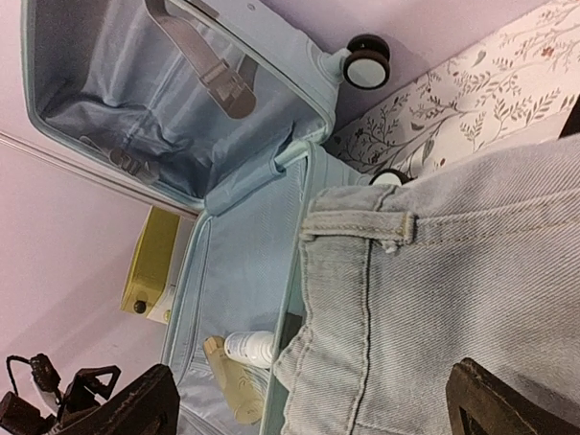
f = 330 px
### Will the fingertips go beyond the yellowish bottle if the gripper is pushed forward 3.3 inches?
no

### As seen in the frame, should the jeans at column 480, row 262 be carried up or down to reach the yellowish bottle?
down

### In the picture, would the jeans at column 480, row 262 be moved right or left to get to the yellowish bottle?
left

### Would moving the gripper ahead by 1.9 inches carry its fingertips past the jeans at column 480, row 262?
yes

